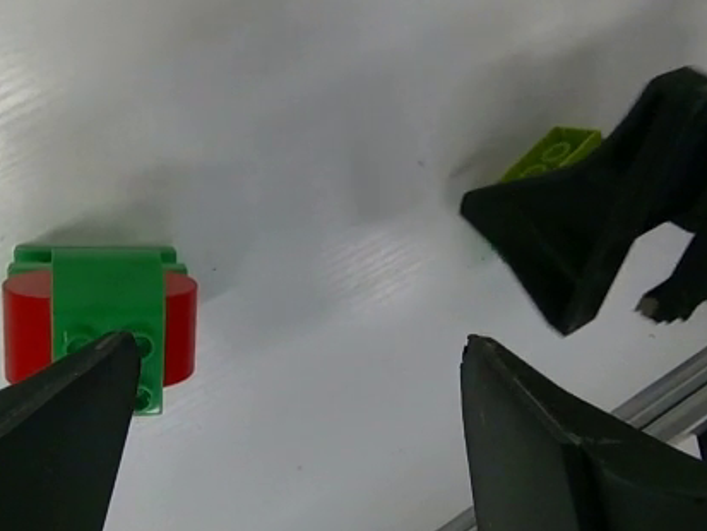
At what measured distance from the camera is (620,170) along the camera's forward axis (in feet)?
0.76

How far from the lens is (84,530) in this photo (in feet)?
0.39

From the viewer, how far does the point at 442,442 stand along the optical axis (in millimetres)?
368

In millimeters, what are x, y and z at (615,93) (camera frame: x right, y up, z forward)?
(134, 89, 355)

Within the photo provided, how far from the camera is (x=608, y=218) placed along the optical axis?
24.5 cm

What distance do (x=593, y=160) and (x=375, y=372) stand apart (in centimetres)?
15.6

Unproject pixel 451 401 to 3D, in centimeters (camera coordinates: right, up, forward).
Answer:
(5.2, -7.3, 36.3)

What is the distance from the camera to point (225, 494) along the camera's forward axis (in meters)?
0.32

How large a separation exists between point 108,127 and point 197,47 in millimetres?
48

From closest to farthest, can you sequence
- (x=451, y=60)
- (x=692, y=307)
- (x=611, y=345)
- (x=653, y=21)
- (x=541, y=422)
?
(x=541, y=422), (x=692, y=307), (x=451, y=60), (x=653, y=21), (x=611, y=345)

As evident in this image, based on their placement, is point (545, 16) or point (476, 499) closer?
point (476, 499)

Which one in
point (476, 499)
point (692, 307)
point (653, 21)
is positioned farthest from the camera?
point (653, 21)

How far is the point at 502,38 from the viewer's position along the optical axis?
32.2cm

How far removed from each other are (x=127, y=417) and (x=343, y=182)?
185 millimetres

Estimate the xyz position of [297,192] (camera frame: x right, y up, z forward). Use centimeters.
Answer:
(-2.6, 3.2, 30.1)

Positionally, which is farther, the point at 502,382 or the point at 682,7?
the point at 682,7

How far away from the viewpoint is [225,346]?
30.5cm

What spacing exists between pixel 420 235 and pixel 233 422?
0.416 feet

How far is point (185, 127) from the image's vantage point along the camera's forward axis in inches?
10.85

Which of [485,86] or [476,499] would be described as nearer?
[476,499]

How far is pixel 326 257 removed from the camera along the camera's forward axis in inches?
12.37

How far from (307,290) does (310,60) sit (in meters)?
0.10
